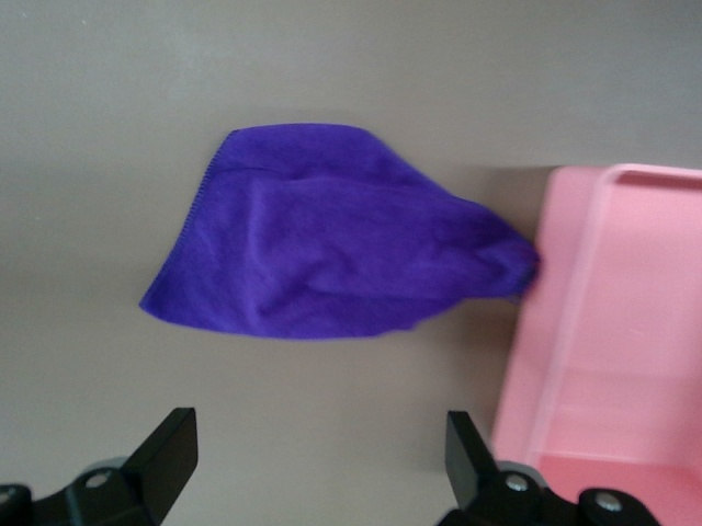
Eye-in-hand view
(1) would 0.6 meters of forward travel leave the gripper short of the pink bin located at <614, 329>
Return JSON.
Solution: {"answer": false}
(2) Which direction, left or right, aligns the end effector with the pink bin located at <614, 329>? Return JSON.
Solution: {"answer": "right"}
